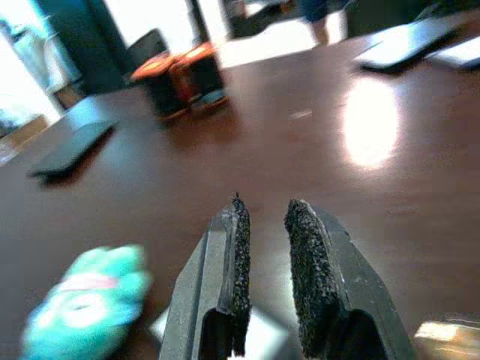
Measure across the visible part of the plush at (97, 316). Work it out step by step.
Real size: about 5.8 cm
Edges: (58, 284), (124, 339)
Size in pixels = sqrt((124 - 58)^2 + (339 - 284)^2) = 86 px
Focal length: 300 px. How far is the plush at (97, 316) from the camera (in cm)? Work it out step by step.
Depth = focal length * real size / size in pixels = 300 * 5.8 / 86 = 20.2 cm
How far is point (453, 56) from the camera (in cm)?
35.8
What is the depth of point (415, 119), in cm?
29.6
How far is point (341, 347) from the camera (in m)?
0.070
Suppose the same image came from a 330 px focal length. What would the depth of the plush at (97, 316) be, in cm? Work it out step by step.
Depth = focal length * real size / size in pixels = 330 * 5.8 / 86 = 22.3 cm
